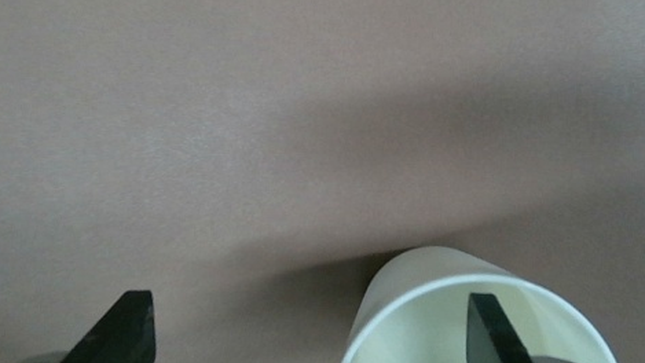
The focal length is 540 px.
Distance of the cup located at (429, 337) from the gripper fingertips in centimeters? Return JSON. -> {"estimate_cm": 7.2}
